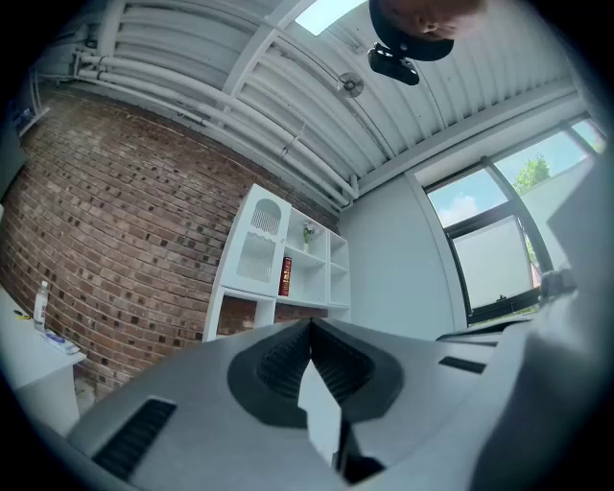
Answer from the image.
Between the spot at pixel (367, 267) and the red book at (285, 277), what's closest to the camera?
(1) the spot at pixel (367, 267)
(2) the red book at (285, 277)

2

